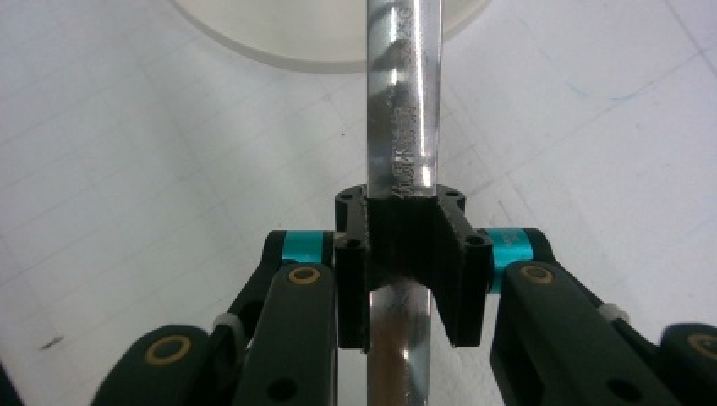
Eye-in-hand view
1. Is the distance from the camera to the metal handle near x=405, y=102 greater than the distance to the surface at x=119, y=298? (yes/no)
No.
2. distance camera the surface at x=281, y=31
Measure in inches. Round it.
7in from the camera.
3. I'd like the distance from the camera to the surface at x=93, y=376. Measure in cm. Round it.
That's 17cm.
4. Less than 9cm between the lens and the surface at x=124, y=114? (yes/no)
No.
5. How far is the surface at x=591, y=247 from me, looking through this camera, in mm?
About 181mm from the camera.
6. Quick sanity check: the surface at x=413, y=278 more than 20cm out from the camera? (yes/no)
No.
